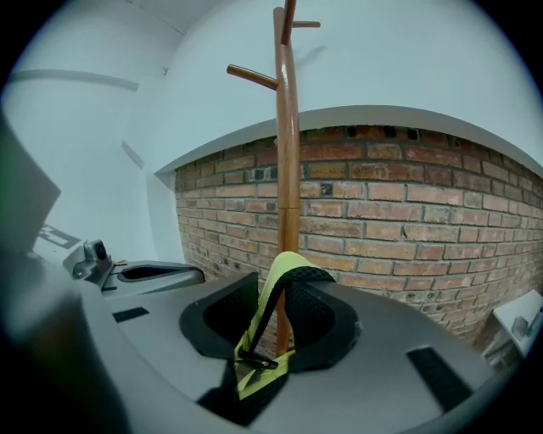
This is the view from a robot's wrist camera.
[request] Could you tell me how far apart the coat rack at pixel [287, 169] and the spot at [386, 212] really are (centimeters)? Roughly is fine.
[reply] 34 centimeters.
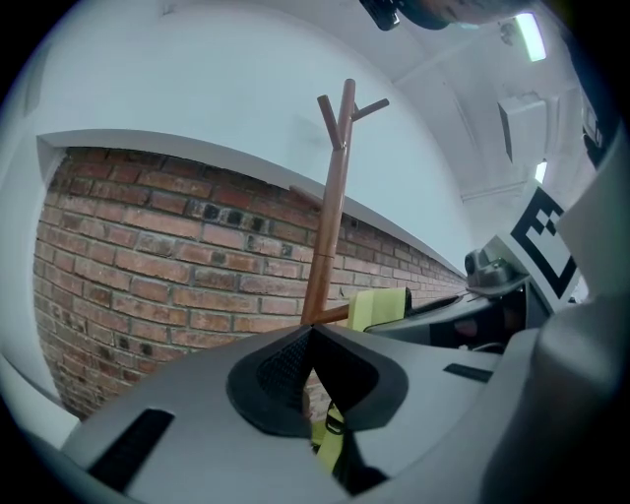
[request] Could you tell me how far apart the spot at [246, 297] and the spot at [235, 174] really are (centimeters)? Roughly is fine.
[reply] 36 centimeters.
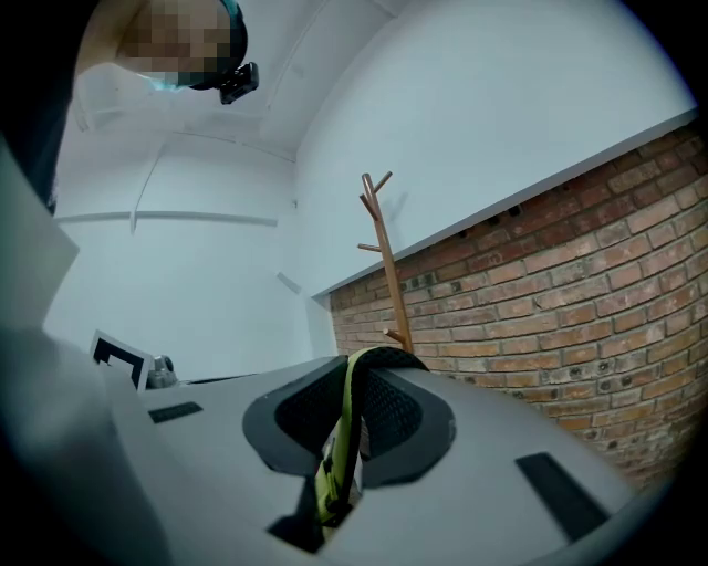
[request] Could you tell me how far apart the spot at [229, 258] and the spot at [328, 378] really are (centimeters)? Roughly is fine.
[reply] 139 centimeters.
